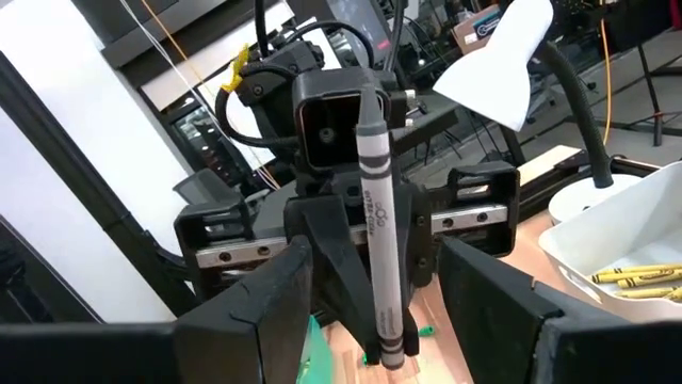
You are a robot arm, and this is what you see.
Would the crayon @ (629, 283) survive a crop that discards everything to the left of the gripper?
yes
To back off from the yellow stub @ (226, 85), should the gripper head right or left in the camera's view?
right
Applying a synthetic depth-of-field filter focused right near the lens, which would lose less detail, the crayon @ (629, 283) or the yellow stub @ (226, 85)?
the yellow stub
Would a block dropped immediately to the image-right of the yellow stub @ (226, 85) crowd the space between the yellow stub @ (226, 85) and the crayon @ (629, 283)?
yes
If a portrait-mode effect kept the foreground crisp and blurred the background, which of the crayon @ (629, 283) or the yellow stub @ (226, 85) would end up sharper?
the yellow stub
